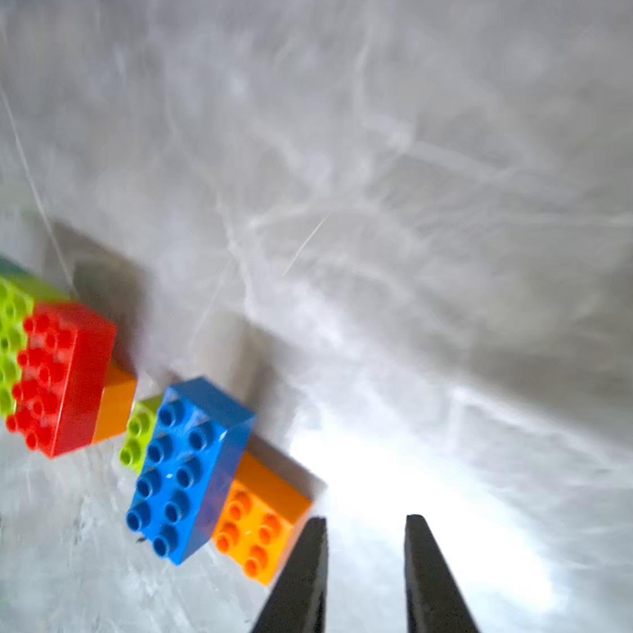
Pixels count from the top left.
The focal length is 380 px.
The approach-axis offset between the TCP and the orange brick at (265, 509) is 0.049 m.
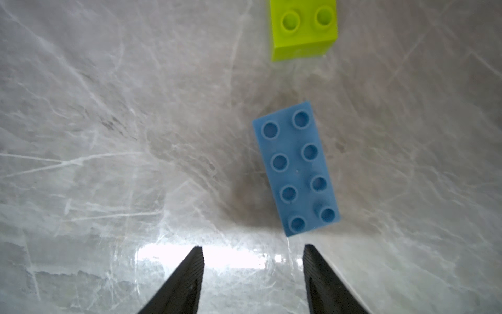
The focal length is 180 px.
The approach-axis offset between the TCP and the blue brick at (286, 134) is 0.025 m.
